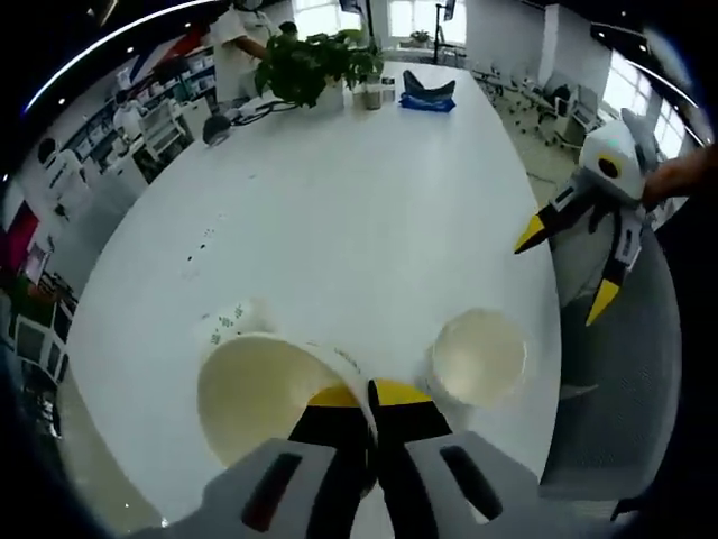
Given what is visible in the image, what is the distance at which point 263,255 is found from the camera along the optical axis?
13.42 inches

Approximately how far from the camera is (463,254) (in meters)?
0.315

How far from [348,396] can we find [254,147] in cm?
68.9

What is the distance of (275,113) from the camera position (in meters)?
0.712

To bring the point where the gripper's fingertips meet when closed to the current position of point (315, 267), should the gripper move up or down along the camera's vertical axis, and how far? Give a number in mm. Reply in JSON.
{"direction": "up", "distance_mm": 53}

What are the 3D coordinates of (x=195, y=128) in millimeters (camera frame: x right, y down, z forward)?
(-2071, -1731, 1976)

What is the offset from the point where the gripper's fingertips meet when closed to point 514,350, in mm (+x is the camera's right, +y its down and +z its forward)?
(114, 10, 18)

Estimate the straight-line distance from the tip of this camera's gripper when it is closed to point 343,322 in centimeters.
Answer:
15.5

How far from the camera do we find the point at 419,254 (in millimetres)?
321

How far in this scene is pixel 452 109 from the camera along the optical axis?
0.619 meters

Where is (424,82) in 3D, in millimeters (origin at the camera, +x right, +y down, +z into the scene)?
(288, -889, 844)

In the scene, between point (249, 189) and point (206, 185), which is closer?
point (249, 189)

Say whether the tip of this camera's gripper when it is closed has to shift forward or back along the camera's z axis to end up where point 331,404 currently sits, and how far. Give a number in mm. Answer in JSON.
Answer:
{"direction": "back", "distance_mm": 40}

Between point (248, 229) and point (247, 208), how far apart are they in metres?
0.062

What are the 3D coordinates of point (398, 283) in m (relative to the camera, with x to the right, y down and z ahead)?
(0.044, 0.018, 0.300)

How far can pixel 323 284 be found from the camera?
0.306m

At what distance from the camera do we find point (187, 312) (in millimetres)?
296

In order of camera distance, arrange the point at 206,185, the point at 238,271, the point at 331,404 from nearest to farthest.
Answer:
1. the point at 331,404
2. the point at 238,271
3. the point at 206,185

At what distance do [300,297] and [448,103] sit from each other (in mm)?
719

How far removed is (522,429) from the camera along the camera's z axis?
183mm

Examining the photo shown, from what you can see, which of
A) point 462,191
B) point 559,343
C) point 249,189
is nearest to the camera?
point 559,343

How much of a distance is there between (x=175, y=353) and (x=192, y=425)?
0.375 feet

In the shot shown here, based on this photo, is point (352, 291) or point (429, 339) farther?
point (352, 291)

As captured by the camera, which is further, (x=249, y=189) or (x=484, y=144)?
(x=484, y=144)

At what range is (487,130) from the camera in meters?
0.531

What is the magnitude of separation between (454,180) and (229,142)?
71.9 cm

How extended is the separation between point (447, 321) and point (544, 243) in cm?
23.8
